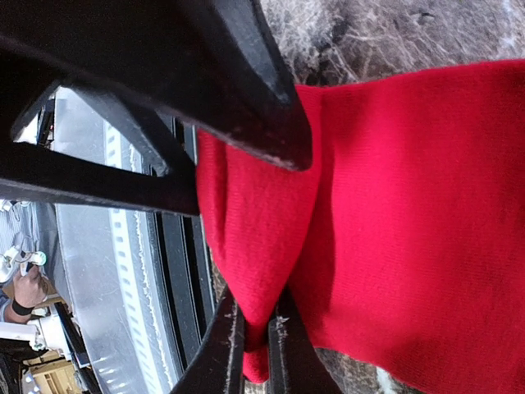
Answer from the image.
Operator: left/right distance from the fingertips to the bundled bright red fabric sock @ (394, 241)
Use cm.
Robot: 3.3 cm right
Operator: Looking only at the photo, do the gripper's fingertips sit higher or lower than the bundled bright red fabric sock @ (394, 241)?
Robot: lower
